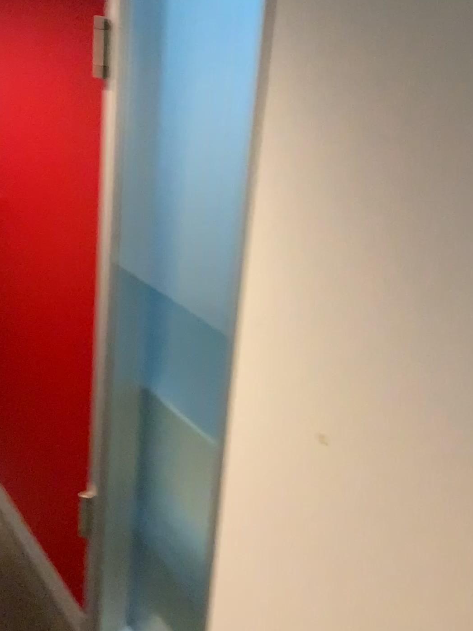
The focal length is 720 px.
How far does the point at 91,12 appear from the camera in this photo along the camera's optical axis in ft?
5.19

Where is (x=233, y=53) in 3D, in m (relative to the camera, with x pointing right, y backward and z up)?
(0.00, -1.13, 0.42)

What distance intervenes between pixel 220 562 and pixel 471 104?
86 cm

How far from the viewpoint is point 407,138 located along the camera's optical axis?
0.89m

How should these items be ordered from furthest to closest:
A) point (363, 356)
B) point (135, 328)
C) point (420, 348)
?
1. point (135, 328)
2. point (363, 356)
3. point (420, 348)

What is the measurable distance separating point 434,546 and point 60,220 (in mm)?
1160

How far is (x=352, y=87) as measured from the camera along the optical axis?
3.11ft

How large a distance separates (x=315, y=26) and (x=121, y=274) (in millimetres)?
793

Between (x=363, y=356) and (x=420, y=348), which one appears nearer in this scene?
(x=420, y=348)

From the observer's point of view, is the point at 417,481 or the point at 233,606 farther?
the point at 233,606

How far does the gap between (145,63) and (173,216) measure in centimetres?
32

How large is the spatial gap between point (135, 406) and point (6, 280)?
0.68m

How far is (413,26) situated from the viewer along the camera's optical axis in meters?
0.85

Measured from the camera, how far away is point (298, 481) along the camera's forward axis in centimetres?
115

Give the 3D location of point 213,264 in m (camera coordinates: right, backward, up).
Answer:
(-0.05, -1.44, 0.10)

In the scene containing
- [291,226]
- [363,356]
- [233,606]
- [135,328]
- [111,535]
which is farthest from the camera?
[111,535]

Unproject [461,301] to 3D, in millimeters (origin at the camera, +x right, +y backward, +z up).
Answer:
(263, -852, 17)

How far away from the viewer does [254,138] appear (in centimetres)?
107

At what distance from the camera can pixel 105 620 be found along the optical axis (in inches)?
77.7

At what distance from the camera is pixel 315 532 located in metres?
1.14

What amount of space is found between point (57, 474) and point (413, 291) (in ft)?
4.49

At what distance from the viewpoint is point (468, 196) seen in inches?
32.7

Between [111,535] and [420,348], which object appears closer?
[420,348]
